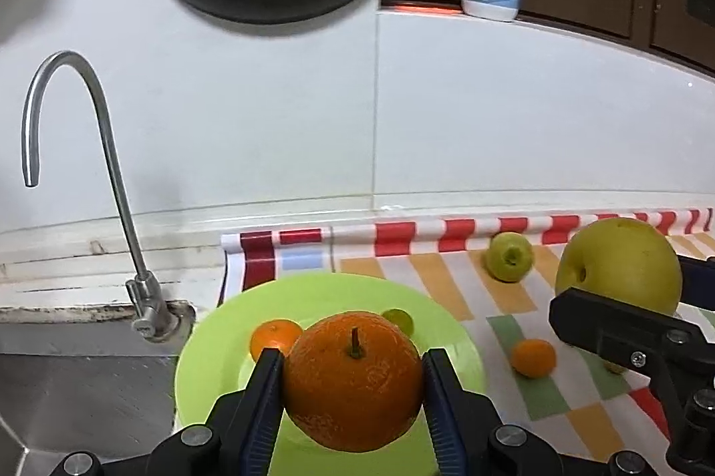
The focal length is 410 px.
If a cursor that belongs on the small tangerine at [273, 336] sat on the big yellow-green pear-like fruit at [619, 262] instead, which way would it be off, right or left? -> Right.
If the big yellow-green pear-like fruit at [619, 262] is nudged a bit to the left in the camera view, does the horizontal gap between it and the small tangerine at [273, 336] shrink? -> Yes.
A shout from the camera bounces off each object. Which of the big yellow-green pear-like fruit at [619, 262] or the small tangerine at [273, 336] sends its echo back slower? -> The small tangerine.
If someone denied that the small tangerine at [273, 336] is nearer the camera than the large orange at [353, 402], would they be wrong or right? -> Right.
